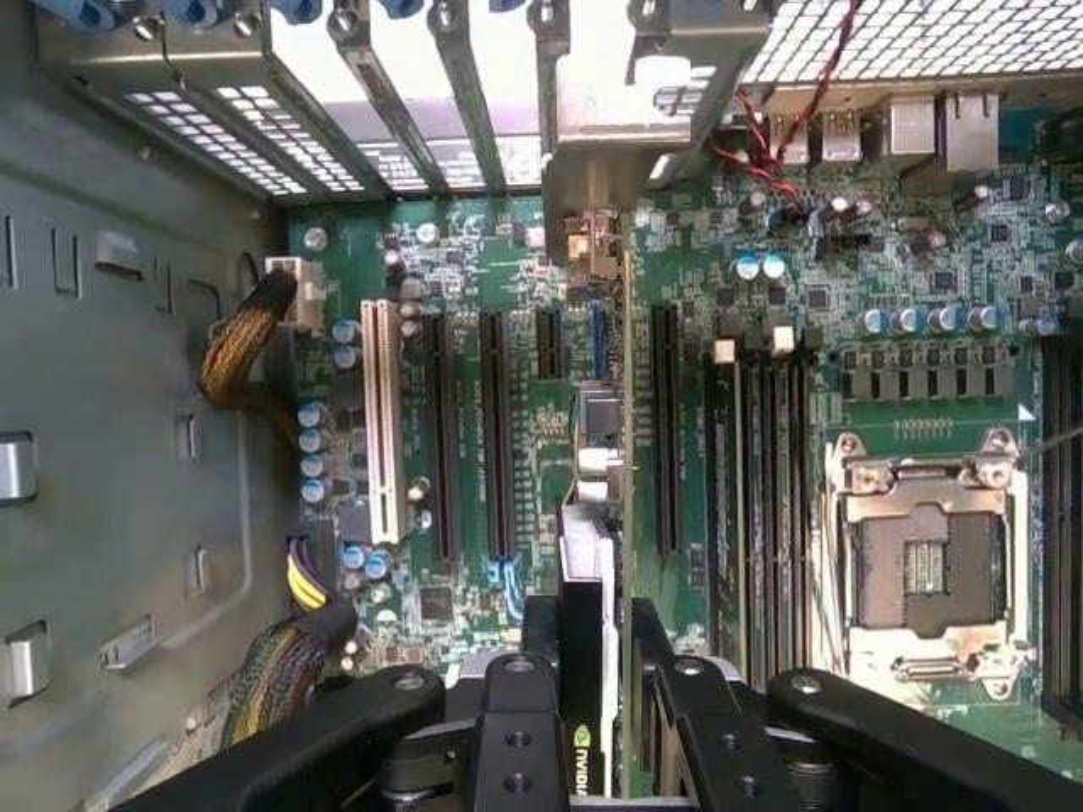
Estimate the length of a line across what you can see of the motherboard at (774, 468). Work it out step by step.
Real size ≈ 26.9 cm
Edges: (302, 468), (1041, 468)
Apparent size = 1041 − 302 = 739 px
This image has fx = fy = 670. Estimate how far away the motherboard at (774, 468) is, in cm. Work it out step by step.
Depth = focal length × real size ÷ apparent size = 670 × 26.9 ÷ 739 = 24.4 cm
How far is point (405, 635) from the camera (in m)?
0.250
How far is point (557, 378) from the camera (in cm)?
24.0
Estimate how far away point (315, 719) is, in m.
0.095
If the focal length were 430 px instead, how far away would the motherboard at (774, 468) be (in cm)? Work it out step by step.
Depth = focal length × real size ÷ apparent size = 430 × 26.9 ÷ 739 = 15.7 cm
